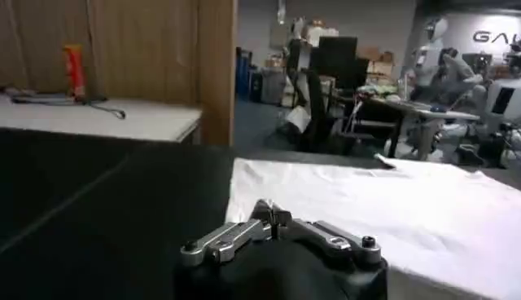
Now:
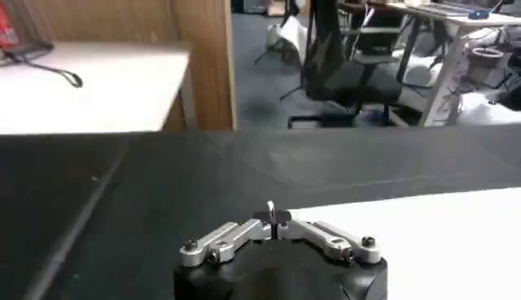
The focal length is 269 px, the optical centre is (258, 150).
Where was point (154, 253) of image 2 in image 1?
[157, 182]
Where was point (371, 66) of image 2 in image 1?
[353, 141]
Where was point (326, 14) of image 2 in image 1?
[317, 99]
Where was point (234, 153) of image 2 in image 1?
[217, 154]
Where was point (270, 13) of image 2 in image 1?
[283, 104]
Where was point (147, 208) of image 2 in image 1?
[157, 168]
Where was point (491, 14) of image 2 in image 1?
[449, 110]
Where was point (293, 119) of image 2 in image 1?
hidden
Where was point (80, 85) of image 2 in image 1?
[123, 118]
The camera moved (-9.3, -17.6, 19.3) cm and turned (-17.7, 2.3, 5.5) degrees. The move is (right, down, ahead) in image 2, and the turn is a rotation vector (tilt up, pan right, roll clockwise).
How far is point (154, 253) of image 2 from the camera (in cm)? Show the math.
Match in image 1: (157, 182)
Lens distortion: small
Without the rotation = (157, 182) rotated by (17.7, -2.3, -5.5) degrees = (143, 108)
Parallax in y = 108 - 253 = -145 px
Pixels from centre = 108 - 150 = -42 px
Depth = (focal length × move down - pixels from centre × move ahead) / parallax = (269 × (-17.6) - (-42) × 19.3) / (-145) = (-4734.4 - (-810.6)) / (-145) = -3923.8 / (-145) = 27.1 cm
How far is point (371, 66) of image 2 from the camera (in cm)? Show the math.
Match in image 1: (353, 141)
Lens distortion: small
Without the rotation = (353, 141) rotated by (17.7, -2.3, -5.5) degrees = (341, 46)
Parallax in x = 341 - 371 = -30 px
Pixels from centre = 341 - 258 = 83 px
Depth = (focal length × move right - pixels from centre × move ahead) / parallax = (269 × (-9.3) - 83 × 19.3) / (-30) = (-2501.7 - 1601.9) / (-30) = -4103.6 / (-30) = 136.8 cm
